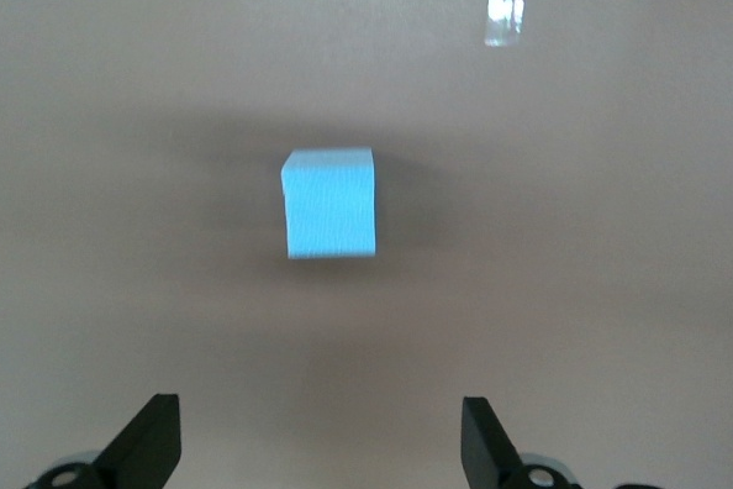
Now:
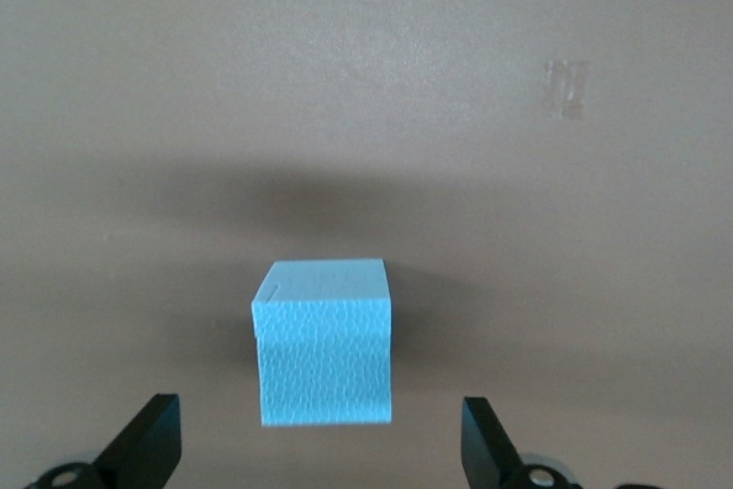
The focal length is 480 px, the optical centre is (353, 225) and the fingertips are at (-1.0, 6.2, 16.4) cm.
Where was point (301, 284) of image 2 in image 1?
[313, 161]
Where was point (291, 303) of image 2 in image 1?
[307, 169]
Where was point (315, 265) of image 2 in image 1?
[323, 154]
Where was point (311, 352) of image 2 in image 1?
[321, 204]
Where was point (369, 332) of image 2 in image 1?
[360, 190]
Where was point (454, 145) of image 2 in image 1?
[423, 64]
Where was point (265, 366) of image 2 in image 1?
[291, 211]
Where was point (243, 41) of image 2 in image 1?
out of view
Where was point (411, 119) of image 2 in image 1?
[391, 44]
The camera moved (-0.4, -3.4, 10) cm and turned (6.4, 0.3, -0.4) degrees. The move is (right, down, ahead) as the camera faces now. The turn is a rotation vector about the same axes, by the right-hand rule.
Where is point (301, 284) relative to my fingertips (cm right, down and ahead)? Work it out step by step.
Same point in image 1: (313, 161)
Lens distortion: small
With the camera's turn undone = (313, 161) rotated by (-6.4, -0.3, 0.4) degrees = (311, 215)
Parallax in y = 215 - 284 = -69 px
Pixels from centre = 215 - 225 = -10 px
Depth = (focal length × move down - pixels from centre × move ahead) / parallax = (480 × (-3.4) - (-10) × 10) / (-69) = (-1632 - (-100)) / (-69) = -1532 / (-69) = 22.2 cm
Right of the camera = (x - centre x) × depth / focal length = (301 - 353) × 22.2 / 480 = -2.4 cm
Down from the camera = (y - centre y) × depth / focal length = (284 - 225) × 22.2 / 480 = 2.7 cm
Offset = (right, down, depth) - fingertips = (-2.4, 2.7, 22.2) - (-1.0, 6.2, 16.4) = (-1.4, -3.5, 5.8) cm
Would the fingertips close on that exact spot? no
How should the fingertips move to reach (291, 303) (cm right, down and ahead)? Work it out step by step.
Same point in image 1: (307, 169)
Lens distortion: small
With the camera's turn undone = (307, 169) rotated by (-6.4, -0.3, 0.4) degrees = (305, 223)
Parallax in y = 223 - 303 = -80 px
Pixels from centre = 223 - 225 = -2 px
Depth = (focal length × move down - pixels from centre × move ahead) / parallax = (480 × (-3.4) - (-2) × 10) / (-80) = (-1632 - (-20)) / (-80) = -1612 / (-80) = 20.1 cm
Right of the camera = (x - centre x) × depth / focal length = (291 - 353) × 20.1 / 480 = -2.6 cm
Down from the camera = (y - centre y) × depth / focal length = (303 - 225) × 20.1 / 480 = 3.3 cm
Offset = (right, down, depth) - fingertips = (-2.6, 3.3, 20.1) - (-1.0, 6.2, 16.4) = (-1.6, -2.9, 3.7) cm
Would the fingertips close on that exact spot? no
